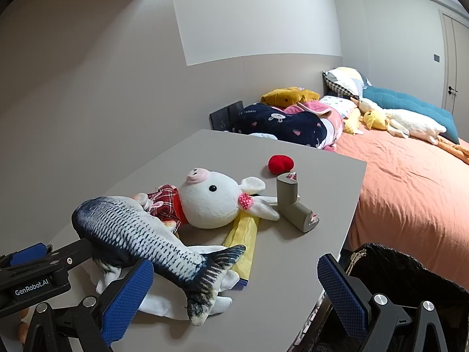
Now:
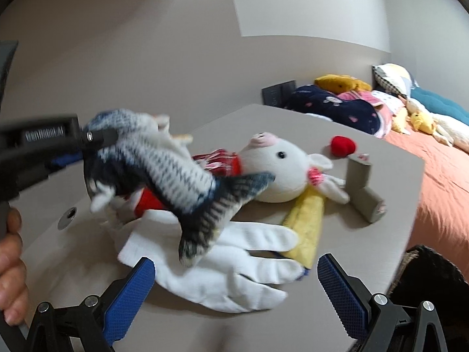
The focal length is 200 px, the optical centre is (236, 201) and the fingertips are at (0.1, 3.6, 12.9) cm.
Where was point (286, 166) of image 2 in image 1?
[218, 197]
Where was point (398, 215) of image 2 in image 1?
[333, 221]
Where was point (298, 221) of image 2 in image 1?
[233, 242]
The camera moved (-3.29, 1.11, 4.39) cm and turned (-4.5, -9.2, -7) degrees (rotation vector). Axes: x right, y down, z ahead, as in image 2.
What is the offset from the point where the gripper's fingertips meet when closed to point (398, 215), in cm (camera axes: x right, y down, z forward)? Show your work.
Match in image 1: (333, 221)
Lens distortion: too large to triangulate
Estimated depth ≈ 19.4 cm
Right of the camera ≈ 20.9 cm
Down from the camera ≈ 1.8 cm
Offset = (right, down, depth) - fingertips = (20.9, 1.8, 19.4) - (0.1, 3.6, 12.9) = (20.8, -1.8, 6.5) cm
Between the fingers? no
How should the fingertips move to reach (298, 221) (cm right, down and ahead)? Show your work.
Match in image 1: (233, 242)
Lens distortion: small
With the camera's turn undone = (233, 242) rotated by (4.5, 9.2, 7) degrees = (261, 227)
Shift in x = 261 - 298 = -37 px
Pixels from centre = 261 - 236 = 25 px
Depth = (focal length * move right - pixels from centre * move ahead) / shift = (200 * (-3.29) - 25 * 4.39) / (-37) = (-658 - 109.75) / (-37) = -767.75 / (-37) = 20.8 cm
Right of the camera ≈ 6.7 cm
Down from the camera ≈ 2.2 cm
Offset = (right, down, depth) - fingertips = (6.7, 2.2, 20.8) - (0.1, 3.6, 12.9) = (6.6, -1.4, 7.9) cm
Between the fingers? no
